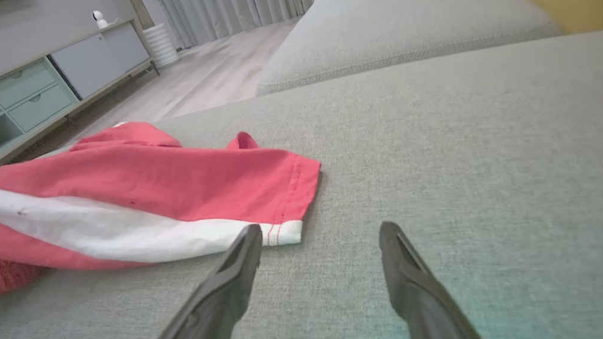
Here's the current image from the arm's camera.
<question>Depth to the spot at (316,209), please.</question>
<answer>173 millimeters</answer>
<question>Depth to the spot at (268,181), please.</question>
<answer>188 millimeters</answer>
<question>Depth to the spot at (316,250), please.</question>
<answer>149 millimeters</answer>
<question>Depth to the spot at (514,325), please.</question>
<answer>98 millimeters</answer>
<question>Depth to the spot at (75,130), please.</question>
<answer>2188 millimeters</answer>
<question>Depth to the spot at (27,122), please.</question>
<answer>1806 millimeters</answer>
